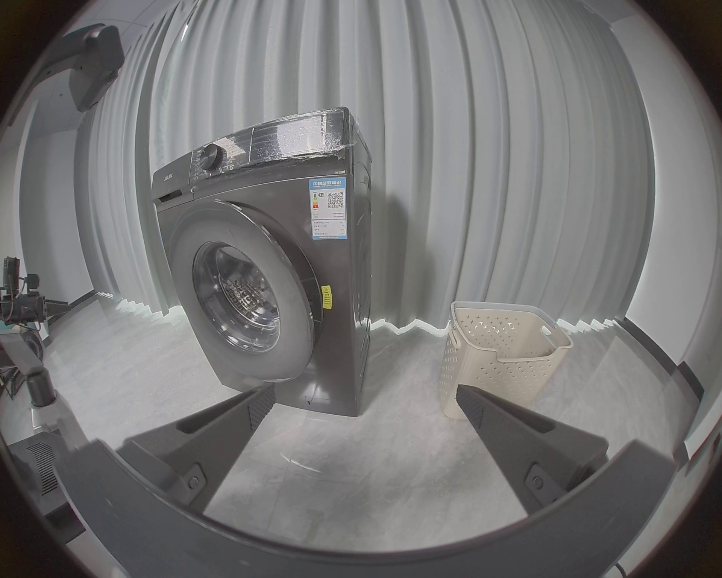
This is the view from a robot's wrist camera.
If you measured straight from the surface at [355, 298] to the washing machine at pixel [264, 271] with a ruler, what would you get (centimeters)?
19 centimeters
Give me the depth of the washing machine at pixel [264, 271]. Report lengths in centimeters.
34 centimeters
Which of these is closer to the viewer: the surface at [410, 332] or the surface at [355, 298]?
The surface at [355, 298]
